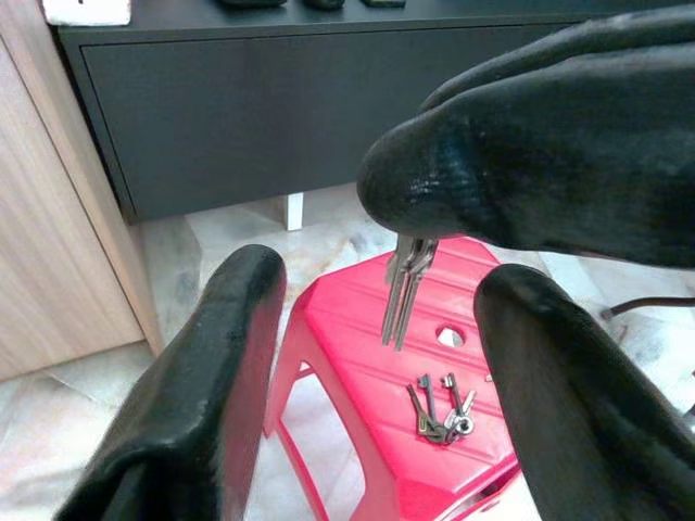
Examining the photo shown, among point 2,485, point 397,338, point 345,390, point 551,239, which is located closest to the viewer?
point 551,239

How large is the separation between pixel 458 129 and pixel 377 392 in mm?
305

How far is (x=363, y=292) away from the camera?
0.415m

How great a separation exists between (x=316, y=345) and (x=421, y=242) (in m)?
0.295

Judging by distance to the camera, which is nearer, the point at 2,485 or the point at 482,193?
the point at 482,193

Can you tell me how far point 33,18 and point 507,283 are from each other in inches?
18.78

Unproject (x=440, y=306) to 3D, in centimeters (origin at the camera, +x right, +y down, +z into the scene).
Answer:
(8.3, 4.5, 41.5)

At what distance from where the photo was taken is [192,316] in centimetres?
7.2

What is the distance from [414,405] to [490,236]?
29.9 cm

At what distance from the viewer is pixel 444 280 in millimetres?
440

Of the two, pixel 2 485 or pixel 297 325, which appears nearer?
pixel 297 325

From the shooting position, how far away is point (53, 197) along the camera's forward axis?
40.6 centimetres

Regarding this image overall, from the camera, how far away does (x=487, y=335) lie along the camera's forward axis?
99 mm

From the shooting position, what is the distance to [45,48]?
39.8cm

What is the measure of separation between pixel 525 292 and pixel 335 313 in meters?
0.311

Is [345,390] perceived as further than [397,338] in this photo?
Yes

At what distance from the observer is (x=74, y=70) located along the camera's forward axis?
46.6cm

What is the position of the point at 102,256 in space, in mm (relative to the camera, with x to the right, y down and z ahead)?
(-267, -2, 471)

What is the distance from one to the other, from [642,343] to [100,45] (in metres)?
1.213

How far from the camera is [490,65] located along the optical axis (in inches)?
2.78

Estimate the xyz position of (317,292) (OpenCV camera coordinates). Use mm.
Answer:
(-31, 31, 404)

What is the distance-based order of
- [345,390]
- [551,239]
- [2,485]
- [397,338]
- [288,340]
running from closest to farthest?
[551,239], [397,338], [345,390], [288,340], [2,485]

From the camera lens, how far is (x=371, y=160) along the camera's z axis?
7.5 cm
